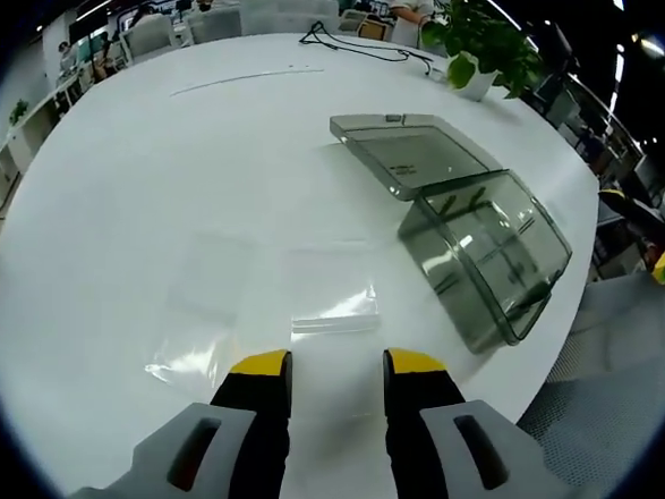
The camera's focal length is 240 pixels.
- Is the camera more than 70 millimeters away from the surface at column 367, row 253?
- yes
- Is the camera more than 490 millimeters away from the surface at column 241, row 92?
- no
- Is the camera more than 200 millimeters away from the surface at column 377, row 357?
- no
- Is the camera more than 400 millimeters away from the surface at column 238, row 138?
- no
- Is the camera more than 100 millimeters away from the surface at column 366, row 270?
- yes
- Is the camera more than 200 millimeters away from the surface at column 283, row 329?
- no
